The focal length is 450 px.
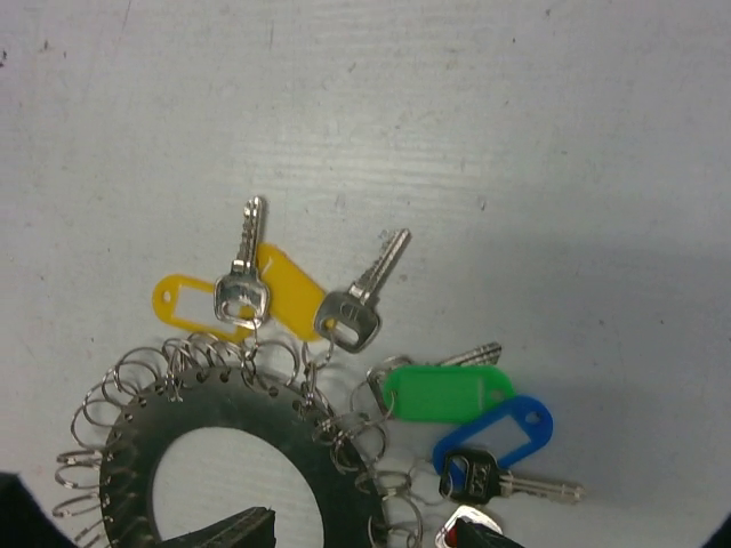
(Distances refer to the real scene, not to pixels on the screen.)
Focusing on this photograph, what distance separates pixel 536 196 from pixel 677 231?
0.043 meters

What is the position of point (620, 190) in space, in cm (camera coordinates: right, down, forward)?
(8.0, -2.5, 13.8)

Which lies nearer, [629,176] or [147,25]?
[629,176]

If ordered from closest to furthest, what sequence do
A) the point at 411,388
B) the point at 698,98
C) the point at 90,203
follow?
the point at 698,98 → the point at 411,388 → the point at 90,203

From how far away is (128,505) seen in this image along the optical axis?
0.209m

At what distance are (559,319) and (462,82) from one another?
0.084 metres

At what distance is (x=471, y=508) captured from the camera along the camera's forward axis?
0.559ft

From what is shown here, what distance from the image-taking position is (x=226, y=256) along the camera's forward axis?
17.7cm

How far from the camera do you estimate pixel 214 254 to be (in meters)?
0.178

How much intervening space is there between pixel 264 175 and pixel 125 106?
2.56 inches

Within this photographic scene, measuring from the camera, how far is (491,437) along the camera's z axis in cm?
16.3

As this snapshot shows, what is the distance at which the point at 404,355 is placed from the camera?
0.544 feet

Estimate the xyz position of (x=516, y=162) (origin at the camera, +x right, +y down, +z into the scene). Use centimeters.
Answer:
(4.9, -3.5, 14.4)

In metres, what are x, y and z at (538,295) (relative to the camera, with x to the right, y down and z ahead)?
(0.059, 0.008, 0.150)

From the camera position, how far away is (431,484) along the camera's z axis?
173 mm

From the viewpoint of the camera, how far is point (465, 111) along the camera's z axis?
14.5cm

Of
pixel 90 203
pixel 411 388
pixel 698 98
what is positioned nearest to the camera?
pixel 698 98

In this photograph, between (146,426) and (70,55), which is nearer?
(70,55)

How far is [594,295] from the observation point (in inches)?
5.74

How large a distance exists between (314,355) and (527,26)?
0.134m

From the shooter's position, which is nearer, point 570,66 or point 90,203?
point 570,66

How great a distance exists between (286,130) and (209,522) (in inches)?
6.97

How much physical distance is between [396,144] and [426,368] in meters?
0.080
